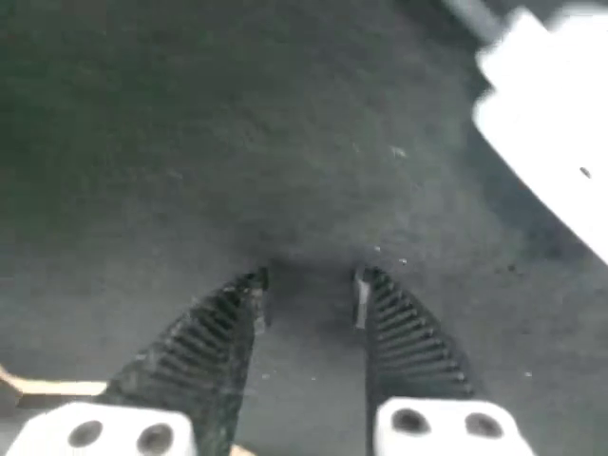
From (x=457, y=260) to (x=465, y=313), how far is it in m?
0.020

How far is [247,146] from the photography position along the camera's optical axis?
0.106m

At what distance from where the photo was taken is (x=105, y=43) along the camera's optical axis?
0.315ft

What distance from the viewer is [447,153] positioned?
0.339 feet

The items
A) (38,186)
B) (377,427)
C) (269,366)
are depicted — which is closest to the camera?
(377,427)

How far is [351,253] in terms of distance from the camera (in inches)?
4.73

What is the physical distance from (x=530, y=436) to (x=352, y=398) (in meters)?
0.065

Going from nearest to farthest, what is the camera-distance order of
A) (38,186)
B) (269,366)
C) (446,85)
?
(446,85), (38,186), (269,366)

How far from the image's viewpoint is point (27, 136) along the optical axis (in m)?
0.109

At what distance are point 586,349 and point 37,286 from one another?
169mm

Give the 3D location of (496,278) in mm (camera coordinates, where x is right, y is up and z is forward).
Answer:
(55, -16, 121)

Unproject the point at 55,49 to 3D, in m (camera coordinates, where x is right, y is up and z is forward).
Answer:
(-0.055, 0.039, 0.098)

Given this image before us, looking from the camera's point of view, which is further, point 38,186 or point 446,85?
point 38,186

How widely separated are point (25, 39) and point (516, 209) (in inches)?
4.81

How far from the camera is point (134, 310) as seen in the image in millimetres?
136

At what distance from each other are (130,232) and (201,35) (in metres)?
0.058

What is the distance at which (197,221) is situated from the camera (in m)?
0.118

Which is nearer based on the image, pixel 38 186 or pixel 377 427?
pixel 377 427

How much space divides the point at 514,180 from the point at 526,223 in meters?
0.013

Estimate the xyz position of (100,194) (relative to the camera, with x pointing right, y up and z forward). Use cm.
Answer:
(-5.3, 0.7, 11.6)

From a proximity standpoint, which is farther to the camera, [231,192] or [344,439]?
[344,439]

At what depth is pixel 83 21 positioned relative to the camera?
0.094 meters

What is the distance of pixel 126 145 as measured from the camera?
0.108m
